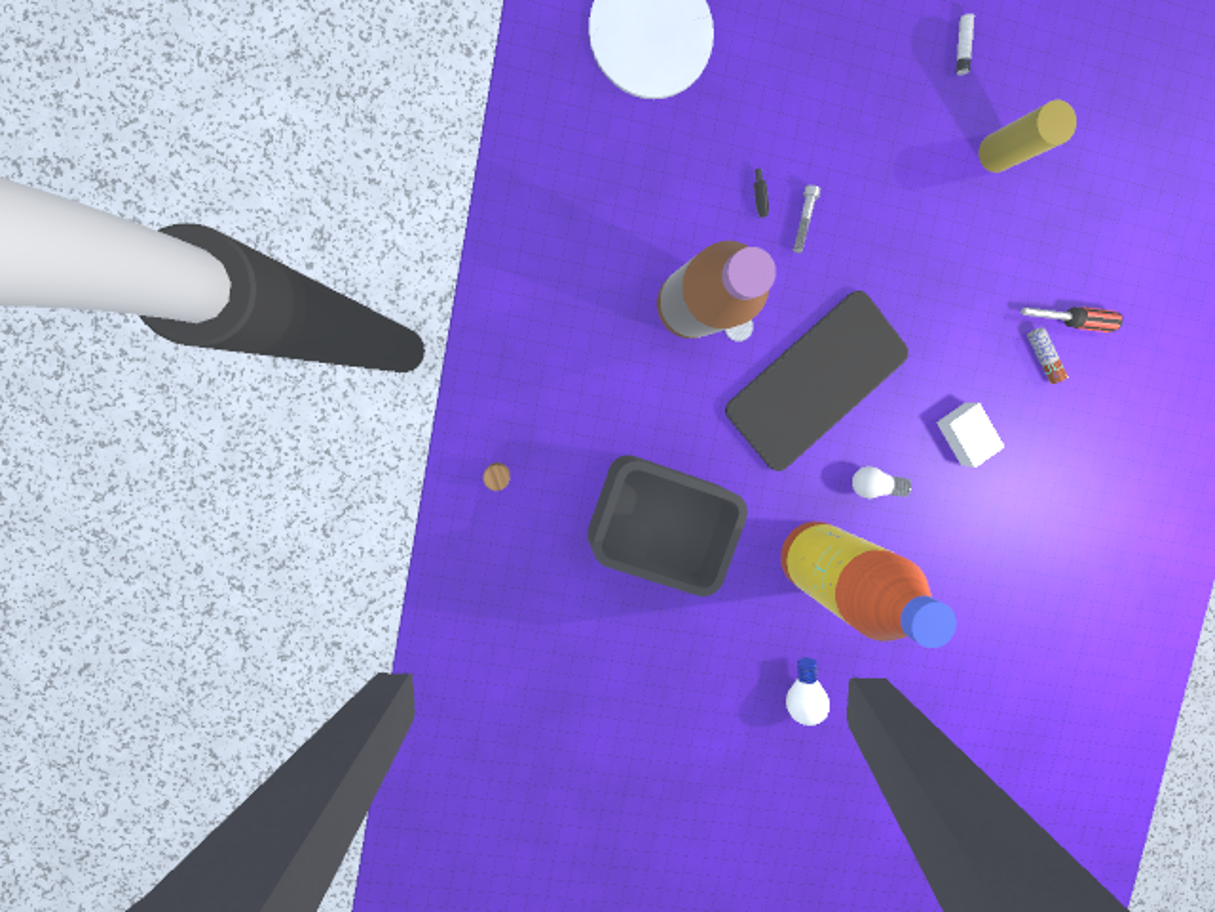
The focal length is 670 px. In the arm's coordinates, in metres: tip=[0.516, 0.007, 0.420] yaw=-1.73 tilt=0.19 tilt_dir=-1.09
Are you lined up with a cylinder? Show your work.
Cylinder: pixel (496, 475)
Going straight down, the gripper lands at: (548, 454)
Offset right in the picture: about -0.042 m
Offset up in the picture: about -0.015 m
Picture right, in the arm's axes = (cos(yaw), sin(yaw)) = (cos(-1.73), sin(-1.73)) = (-0.159, -0.987)
Picture up, in the arm's axes = (-sin(yaw), cos(yaw)) = (0.987, -0.159)
Move = offset right * picture right + offset up * picture up = -0.042 * (-0.159, -0.987) + (-0.015) * (0.987, -0.159) = (-0.008, 0.044) m
Target = tip + move = (0.516, 0.007) + (-0.008, 0.044) = (0.508, 0.051) m
Distance to move = sqrt((-0.008)^2 + 0.044^2) = 0.045 m
Lined up (within 0.02 m)? 0.045 >= 0.02, so no
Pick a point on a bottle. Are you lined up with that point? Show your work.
Bottle: pixel (716, 289)
Going straight down, the gripper lands at: (548, 454)
Offset right in the picture: about 0.106 m
Offset up in the picture: about 0.116 m
Picture right, in the arm's axes = (cos(yaw), sin(yaw)) = (cos(-1.73), sin(-1.73)) = (-0.159, -0.987)
Picture up, in the arm's axes = (-sin(yaw), cos(yaw)) = (0.987, -0.159)
Move = offset right * picture right + offset up * picture up = 0.106 * (-0.159, -0.987) + 0.116 * (0.987, -0.159) = (0.098, -0.123) m
Target = tip + move = (0.516, 0.007) + (0.098, -0.123) = (0.614, -0.116) m
Distance to move = sqrt(0.098^2 + (-0.123)^2) = 0.157 m
Lined up (within 0.02 m)? 0.157 >= 0.02, so no
